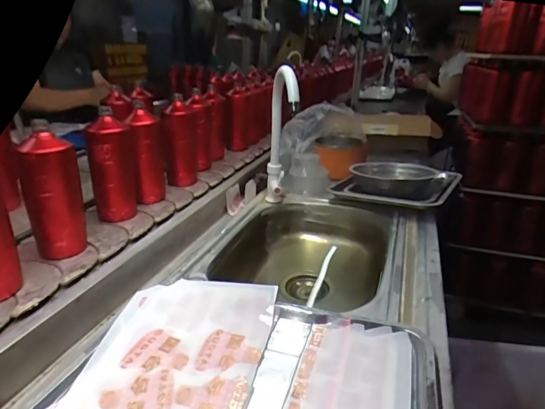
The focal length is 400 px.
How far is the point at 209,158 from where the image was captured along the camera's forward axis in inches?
43.39

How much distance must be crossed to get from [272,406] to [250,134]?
3.387ft

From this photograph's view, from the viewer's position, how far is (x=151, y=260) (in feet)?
2.28

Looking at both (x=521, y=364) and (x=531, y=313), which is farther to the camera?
(x=531, y=313)

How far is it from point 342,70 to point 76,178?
184.6 centimetres

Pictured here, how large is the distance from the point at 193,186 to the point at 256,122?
1.625 feet

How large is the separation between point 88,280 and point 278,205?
0.47 m

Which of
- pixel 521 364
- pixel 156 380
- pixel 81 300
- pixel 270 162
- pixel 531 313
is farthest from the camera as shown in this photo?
pixel 531 313

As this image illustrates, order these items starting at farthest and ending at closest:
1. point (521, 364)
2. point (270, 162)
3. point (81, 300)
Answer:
1. point (521, 364)
2. point (270, 162)
3. point (81, 300)

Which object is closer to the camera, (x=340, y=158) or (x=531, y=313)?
(x=340, y=158)

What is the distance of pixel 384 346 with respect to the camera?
488 mm

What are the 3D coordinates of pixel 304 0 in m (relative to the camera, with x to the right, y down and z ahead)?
(0.195, -1.251, 2.461)

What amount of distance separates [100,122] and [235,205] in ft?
1.22

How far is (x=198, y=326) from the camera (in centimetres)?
53.0

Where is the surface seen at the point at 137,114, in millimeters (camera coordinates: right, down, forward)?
(-275, -182, 815)

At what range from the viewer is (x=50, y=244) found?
2.097 ft

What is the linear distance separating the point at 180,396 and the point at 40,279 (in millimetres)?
308

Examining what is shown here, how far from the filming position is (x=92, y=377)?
443mm

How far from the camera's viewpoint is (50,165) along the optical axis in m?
0.60

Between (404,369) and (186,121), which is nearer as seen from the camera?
(404,369)

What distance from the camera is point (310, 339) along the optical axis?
1.650 feet

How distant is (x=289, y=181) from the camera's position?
1.02 meters

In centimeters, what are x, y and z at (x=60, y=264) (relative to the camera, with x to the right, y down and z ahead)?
(-33.2, 9.5, 62.8)
